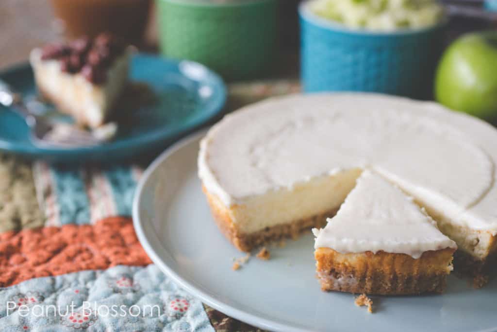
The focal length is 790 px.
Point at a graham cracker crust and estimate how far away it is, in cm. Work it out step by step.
Position in the image: (382, 271)
Edge pixels: (317, 271), (448, 272)
Size in the image = sqrt((448 - 317)^2 + (272 - 271)^2) = 131 px
Real size: about 7.8 cm
Depth = focal length * real size / size in the image = 790 * 7.8 / 131 = 47.0 cm
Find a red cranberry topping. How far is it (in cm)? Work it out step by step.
Position in the image: (87, 56)
Edge pixels: (41, 58), (124, 49)
Size in the image = sqrt((124 - 41)^2 + (58 - 49)^2) = 83 px
Real size: about 7.5 cm
Depth = focal length * real size / size in the image = 790 * 7.5 / 83 = 71.4 cm
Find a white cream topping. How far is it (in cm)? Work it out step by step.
Position in the image: (380, 222)
Edge pixels: (313, 229), (455, 243)
Size in the image = sqrt((455 - 313)^2 + (243 - 229)^2) = 143 px
Real size: about 8.6 cm
Depth = focal length * real size / size in the image = 790 * 8.6 / 143 = 47.5 cm
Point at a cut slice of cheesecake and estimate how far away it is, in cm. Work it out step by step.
Position in the image: (382, 244)
Edge pixels: (313, 229), (452, 260)
Size in the image = sqrt((452 - 313)^2 + (260 - 229)^2) = 142 px
Real size: about 8.4 cm
Depth = focal length * real size / size in the image = 790 * 8.4 / 142 = 46.7 cm
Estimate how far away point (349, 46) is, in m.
0.672
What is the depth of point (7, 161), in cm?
62.8
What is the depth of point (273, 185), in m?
0.523
